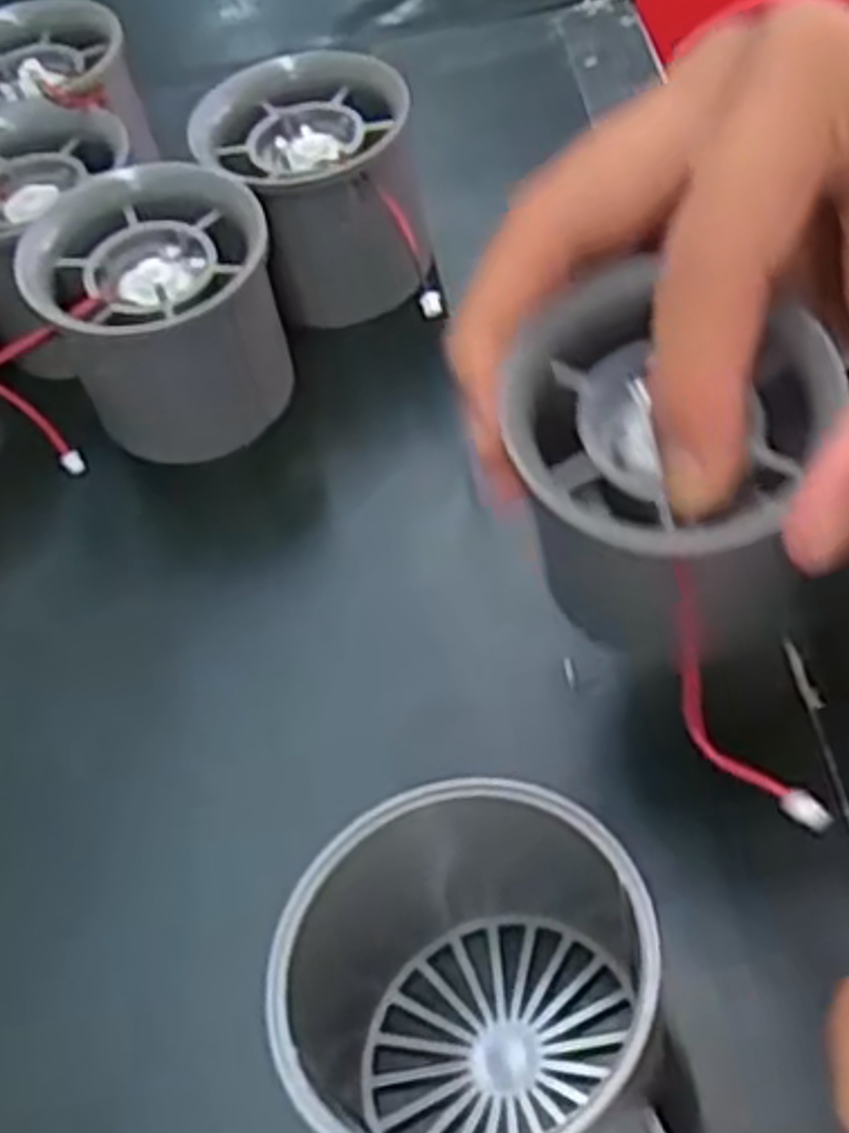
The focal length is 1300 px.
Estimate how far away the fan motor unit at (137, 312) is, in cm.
32.3
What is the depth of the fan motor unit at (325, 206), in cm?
35.2
